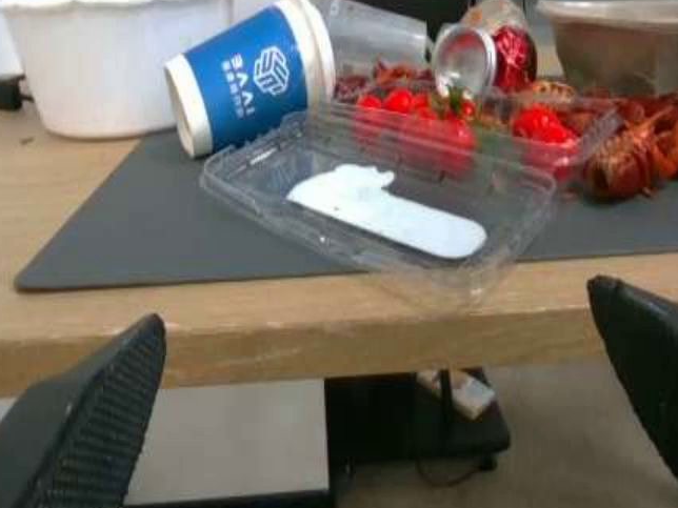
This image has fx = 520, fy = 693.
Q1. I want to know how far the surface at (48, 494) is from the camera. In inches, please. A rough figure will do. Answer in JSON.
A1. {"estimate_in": 3}

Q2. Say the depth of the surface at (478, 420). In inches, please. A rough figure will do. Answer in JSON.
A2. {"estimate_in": 46}

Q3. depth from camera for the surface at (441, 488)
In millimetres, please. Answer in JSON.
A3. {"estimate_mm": 1116}

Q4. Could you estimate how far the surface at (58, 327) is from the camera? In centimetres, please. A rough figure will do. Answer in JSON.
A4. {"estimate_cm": 20}

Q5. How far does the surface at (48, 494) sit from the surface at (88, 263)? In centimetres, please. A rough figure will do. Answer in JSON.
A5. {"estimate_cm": 20}

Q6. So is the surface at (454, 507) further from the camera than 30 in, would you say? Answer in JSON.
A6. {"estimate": true}

